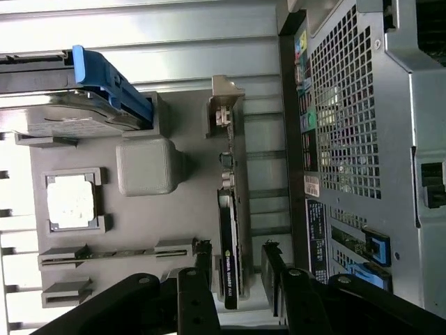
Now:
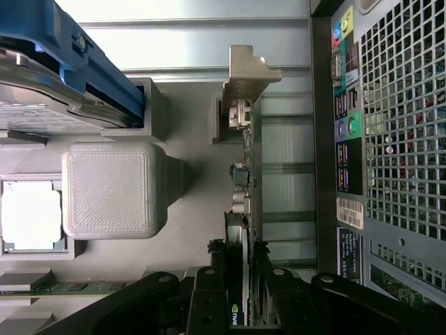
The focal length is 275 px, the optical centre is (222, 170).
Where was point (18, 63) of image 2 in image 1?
[88, 97]
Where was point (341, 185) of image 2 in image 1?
[306, 165]
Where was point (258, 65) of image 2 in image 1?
[230, 87]
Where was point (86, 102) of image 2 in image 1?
[117, 114]
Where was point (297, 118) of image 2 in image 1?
[272, 115]
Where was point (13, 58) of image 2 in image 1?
[86, 94]
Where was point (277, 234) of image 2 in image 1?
[260, 208]
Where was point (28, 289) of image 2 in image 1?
[73, 256]
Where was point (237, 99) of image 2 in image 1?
[220, 106]
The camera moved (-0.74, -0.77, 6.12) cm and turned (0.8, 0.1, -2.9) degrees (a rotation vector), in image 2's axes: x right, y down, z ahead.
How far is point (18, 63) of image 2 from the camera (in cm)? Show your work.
Same point in image 1: (88, 97)
Lens distortion: small
Corrected for the turn = (88, 97) rotated by (-0.8, -0.1, 2.9) degrees = (92, 94)
Parallax in x = 92 - 18 = 74 px
Pixels from centre = 92 - 222 = -130 px
Depth = (focal length * move right - pixels from centre * move ahead) / parallax = (275 * (-0.74) - (-130) * 6.12) / 74 = (-203.5 - (-795.6)) / 74 = 592.1 / 74 = 8.0 cm
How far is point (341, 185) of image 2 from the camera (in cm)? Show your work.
Same point in image 1: (306, 165)
Lens distortion: small
Corrected for the turn = (306, 165) rotated by (-0.8, -0.1, 2.9) degrees = (306, 173)
Parallax in x = 306 - 341 = -35 px
Pixels from centre = 306 - 222 = 84 px
Depth = (focal length * move right - pixels from centre * move ahead) / parallax = (275 * (-0.74) - 84 * 6.12) / (-35) = (-203.5 - 514.08) / (-35) = -717.58 / (-35) = 20.5 cm
